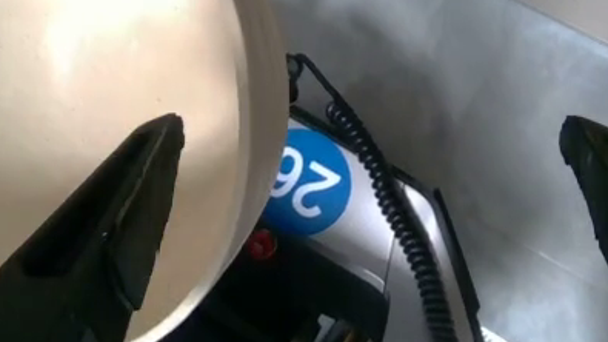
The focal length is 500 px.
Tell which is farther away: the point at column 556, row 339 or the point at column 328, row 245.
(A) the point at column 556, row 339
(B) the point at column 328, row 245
A
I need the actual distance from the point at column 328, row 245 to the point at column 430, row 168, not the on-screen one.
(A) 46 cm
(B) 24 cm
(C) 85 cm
B
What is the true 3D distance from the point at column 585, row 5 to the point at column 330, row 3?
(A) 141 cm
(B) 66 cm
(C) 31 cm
C
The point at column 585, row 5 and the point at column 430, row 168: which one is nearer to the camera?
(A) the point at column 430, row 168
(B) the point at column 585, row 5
B
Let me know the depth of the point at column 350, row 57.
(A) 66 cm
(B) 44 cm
A
